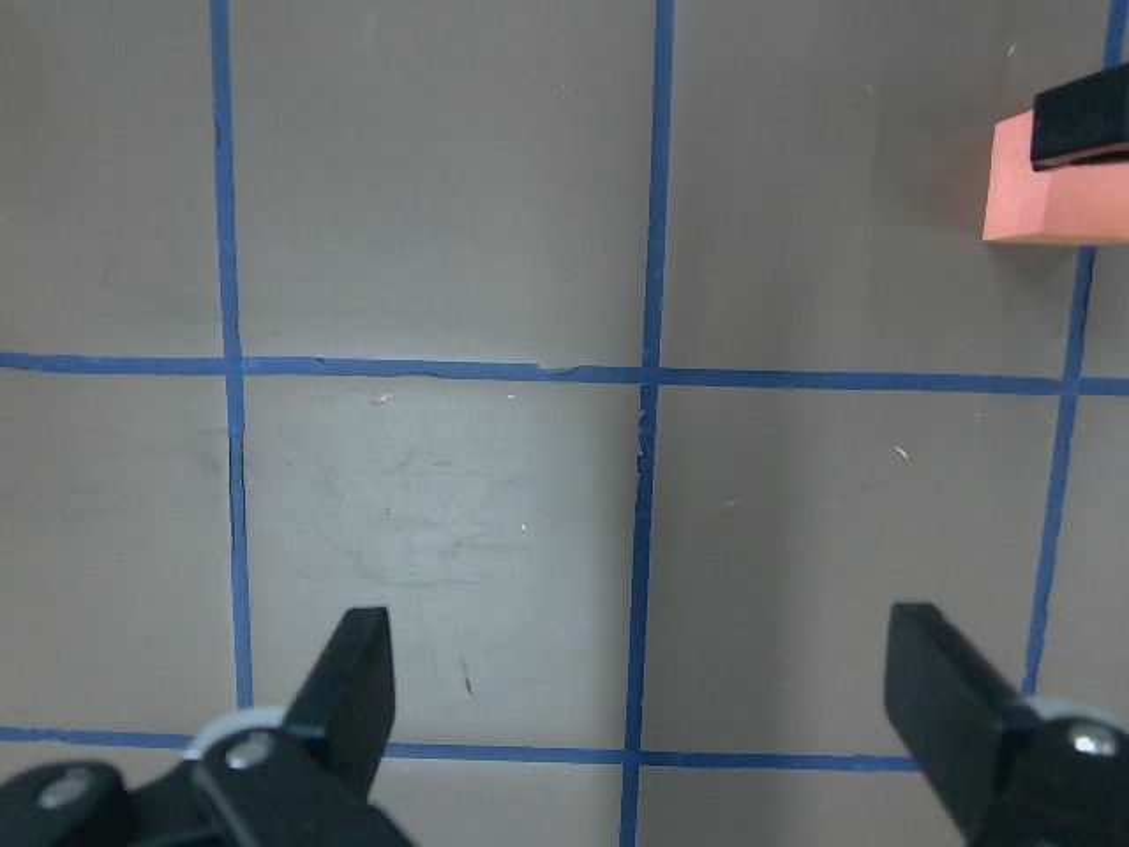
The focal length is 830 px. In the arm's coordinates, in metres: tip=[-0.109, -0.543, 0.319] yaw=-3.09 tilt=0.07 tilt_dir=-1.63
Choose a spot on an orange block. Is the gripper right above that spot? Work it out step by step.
Orange block: pixel (1076, 203)
Where the gripper would land: (607, 410)
Offset right in the picture ≈ 0.226 m
Offset up in the picture ≈ 0.105 m
Picture right, in the arm's axes = (cos(yaw), sin(yaw)) = (cos(-3.09), sin(-3.09)) = (-0.999, -0.052)
Picture up, in the arm's axes = (-sin(yaw), cos(yaw)) = (0.052, -0.999)
Move = offset right · picture right + offset up · picture up = 0.226 · (-0.999, -0.052) + 0.105 · (0.052, -0.999) = (-0.220, -0.117) m
Goal = tip + move = (-0.109, -0.543) + (-0.220, -0.117) = (-0.329, -0.660) m
Length of the move = √((-0.220)² + (-0.117)²) = 0.249 m
Lined up (within 0.02 m)? 0.249 ≥ 0.02, so no
